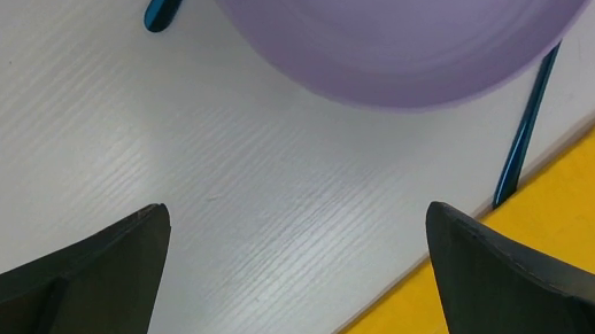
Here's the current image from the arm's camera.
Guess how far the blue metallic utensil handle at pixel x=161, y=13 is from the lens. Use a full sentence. The range from the camera to the blue metallic utensil handle at pixel x=161, y=13 is 20.1 cm.
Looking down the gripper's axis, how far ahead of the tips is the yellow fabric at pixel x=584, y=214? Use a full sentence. Only counting the approach direction, the yellow fabric is forward of the fingertip plane by 6.5 cm.
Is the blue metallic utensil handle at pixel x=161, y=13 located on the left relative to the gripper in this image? Yes
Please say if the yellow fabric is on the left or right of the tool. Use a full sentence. Compared with the jaws, the yellow fabric is off to the right.
